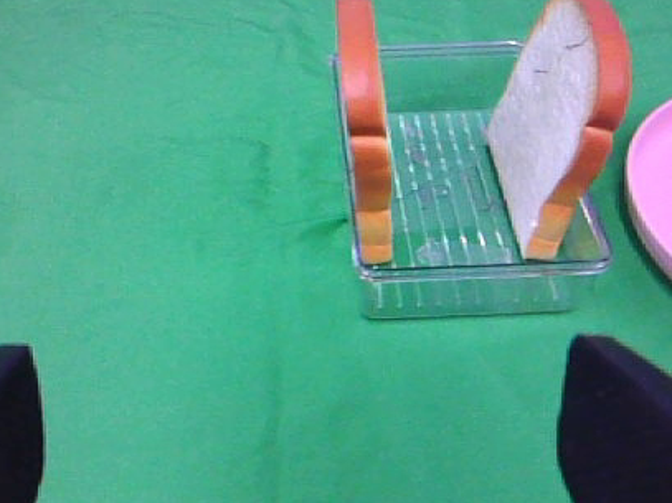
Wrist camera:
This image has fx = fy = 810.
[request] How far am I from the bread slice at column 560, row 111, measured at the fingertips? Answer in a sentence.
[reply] The straight-line distance between the gripper tips and the bread slice at column 560, row 111 is 0.352 metres.
